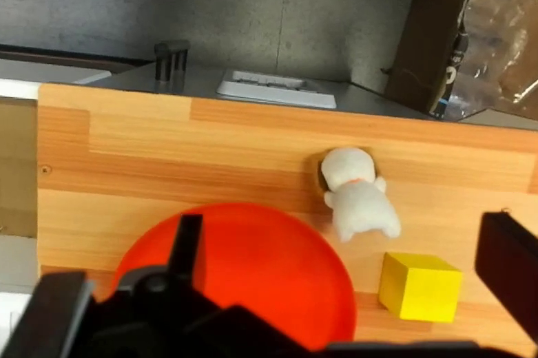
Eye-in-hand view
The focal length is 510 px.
Q1. With sorted(objs, key=lambda o: o.x), would the block at x=419, y=291 appear before or after a detection at the image's centre column?
A. after
B. before
A1. A.

Q2. If you were aiming the camera, would you swing it right or left to put the block at x=419, y=291 dead centre?
A. left
B. right
A2. B.

